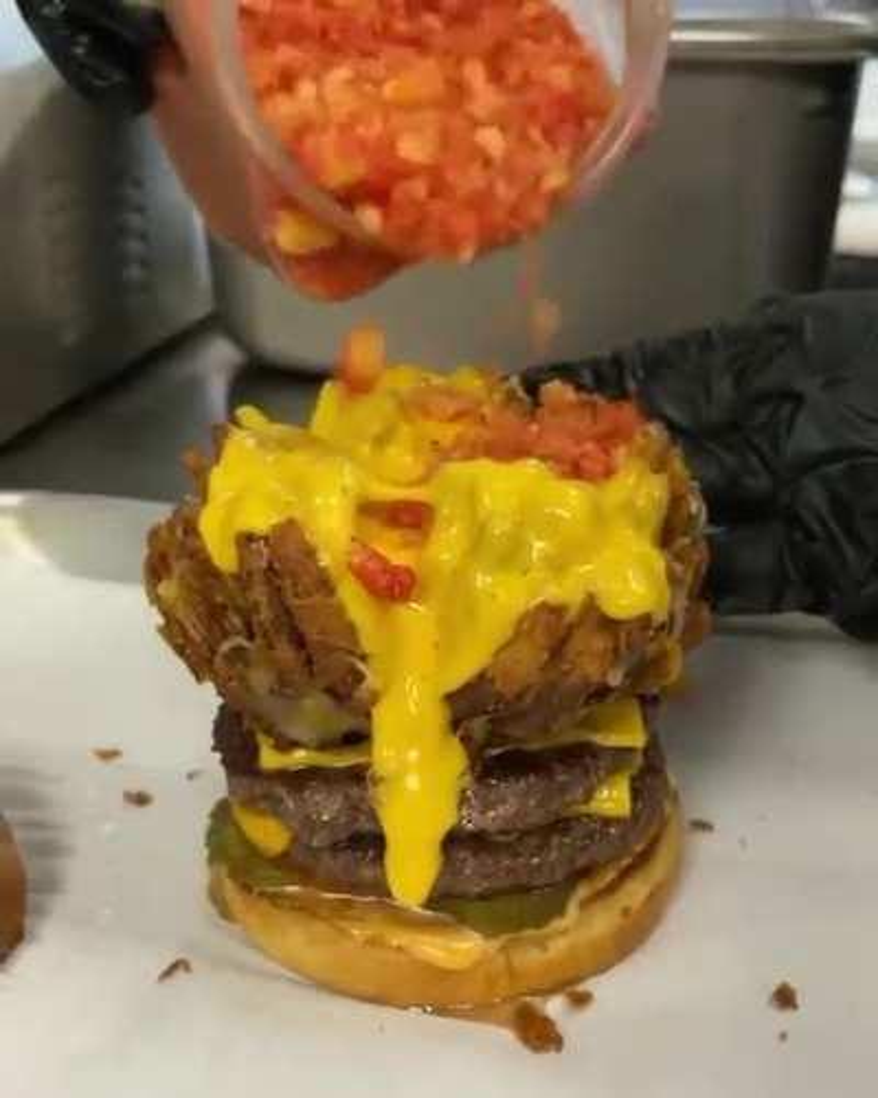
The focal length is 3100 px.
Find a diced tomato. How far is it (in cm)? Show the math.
Pixel: (400, 512)
Opposite edges: (361, 510), (431, 517)
Size in the image = √((431 - 361)² + (517 - 510)²) = 70 px
Physical size ≈ 1.6 cm
Depth = focal length · physical size / size in the image = 3100 · 1.6 / 70 = 70.9 cm
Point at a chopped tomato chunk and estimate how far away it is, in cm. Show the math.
Pixel: (380, 574)
Opposite edges: (352, 552), (411, 594)
Size in the image = √((411 - 352)² + (594 - 552)²) = 72 px
Physical size ≈ 1.6 cm
Depth = focal length · physical size / size in the image = 3100 · 1.6 / 72 = 68.9 cm
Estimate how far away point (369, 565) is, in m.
0.677
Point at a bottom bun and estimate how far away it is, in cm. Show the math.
Pixel: (453, 947)
Opposite edges: (264, 951), (659, 916)
Size in the image = √((659 - 264)² + (951 - 916)²) = 397 px
Physical size ≈ 9.1 cm
Depth = focal length · physical size / size in the image = 3100 · 9.1 / 397 = 71.1 cm
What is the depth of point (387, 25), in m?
0.676
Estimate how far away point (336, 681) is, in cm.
68.3
